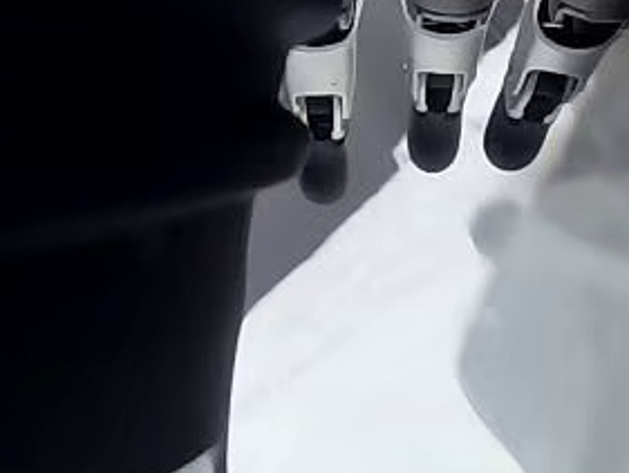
What is the depth value of pixel (x=204, y=375)?
a: 4.0 centimetres b: 6.4 centimetres
Answer:
b
Which one is deeper in the image, pixel (x=571, y=28) or pixel (x=184, y=218)?
a: pixel (x=571, y=28) b: pixel (x=184, y=218)
Answer:
a
Depth to pixel (x=144, y=225), please.
a: 1.5 centimetres b: 2.8 centimetres c: 9.3 centimetres d: 5.1 centimetres
Answer:
d
Distance from pixel (x=204, y=375) to pixel (x=184, y=218)?
Answer:
1.8 centimetres
Please tell me the depth of pixel (x=59, y=436) as seen from the camera.
a: 8.9 centimetres b: 14.1 centimetres c: 5.6 centimetres d: 22.3 centimetres
Answer:
c
